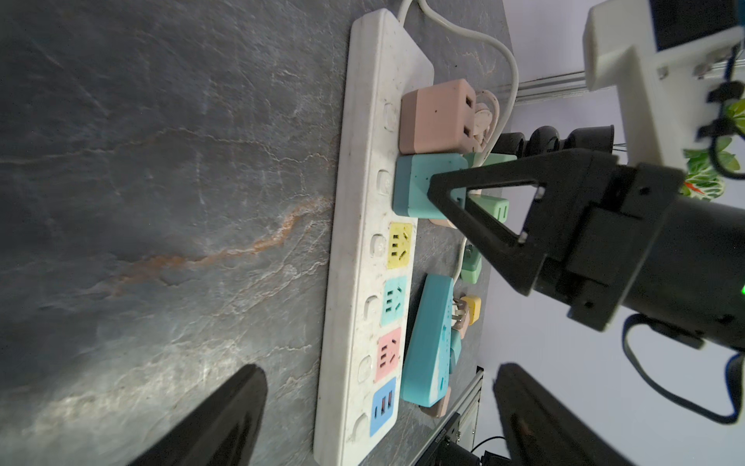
Were the two exactly the same model, which would appear tinier in this gripper's view, the white power strip or the teal socket block at (425, 377)?
the teal socket block
If I tell someone to run a cable straight from the camera to one object, which needs less cable, the white power strip or the teal socket block at (425, 377)?
the white power strip
